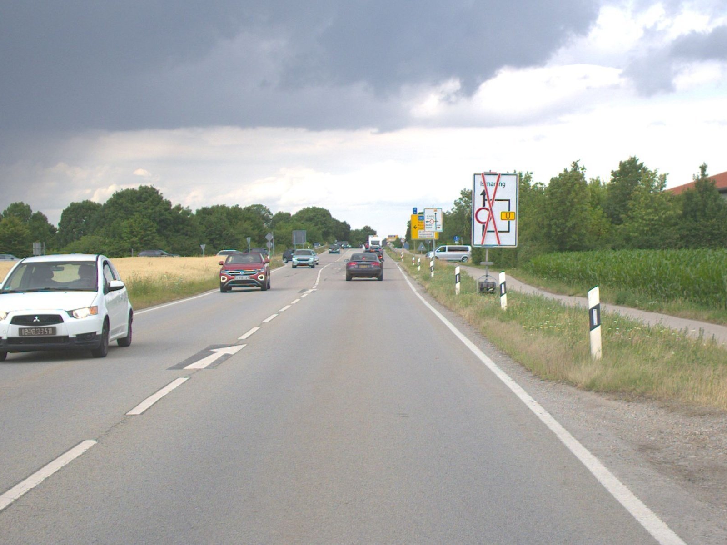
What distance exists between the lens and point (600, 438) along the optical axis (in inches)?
488

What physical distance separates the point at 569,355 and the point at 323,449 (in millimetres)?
7376

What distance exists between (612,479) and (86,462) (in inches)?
145

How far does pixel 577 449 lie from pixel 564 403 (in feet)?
11.3

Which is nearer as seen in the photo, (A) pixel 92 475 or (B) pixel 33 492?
(B) pixel 33 492

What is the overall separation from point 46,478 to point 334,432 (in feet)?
10.4

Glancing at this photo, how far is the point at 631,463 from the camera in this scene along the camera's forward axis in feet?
36.2

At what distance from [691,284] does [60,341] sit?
27.5 meters

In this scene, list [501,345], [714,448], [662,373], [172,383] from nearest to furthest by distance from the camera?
[714,448] → [662,373] → [172,383] → [501,345]

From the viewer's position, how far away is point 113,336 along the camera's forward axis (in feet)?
75.1

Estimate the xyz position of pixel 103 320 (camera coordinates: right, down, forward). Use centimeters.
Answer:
(-380, 70, 2279)

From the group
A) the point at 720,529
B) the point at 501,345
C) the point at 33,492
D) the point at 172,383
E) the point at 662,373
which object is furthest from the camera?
the point at 501,345

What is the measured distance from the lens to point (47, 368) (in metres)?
20.2

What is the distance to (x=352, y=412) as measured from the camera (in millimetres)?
14420

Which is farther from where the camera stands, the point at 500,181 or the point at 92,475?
the point at 500,181

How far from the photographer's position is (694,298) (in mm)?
40163

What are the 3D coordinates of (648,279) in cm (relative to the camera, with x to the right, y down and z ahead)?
(971, 22, 5288)

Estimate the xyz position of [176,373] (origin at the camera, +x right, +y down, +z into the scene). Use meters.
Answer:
(-2.28, 1.22, 19.01)

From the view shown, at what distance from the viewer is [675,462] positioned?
11156 mm

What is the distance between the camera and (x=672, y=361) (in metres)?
16.7

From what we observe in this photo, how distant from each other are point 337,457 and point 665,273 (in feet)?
131

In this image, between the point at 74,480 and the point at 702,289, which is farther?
the point at 702,289

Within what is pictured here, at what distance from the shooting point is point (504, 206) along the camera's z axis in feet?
139
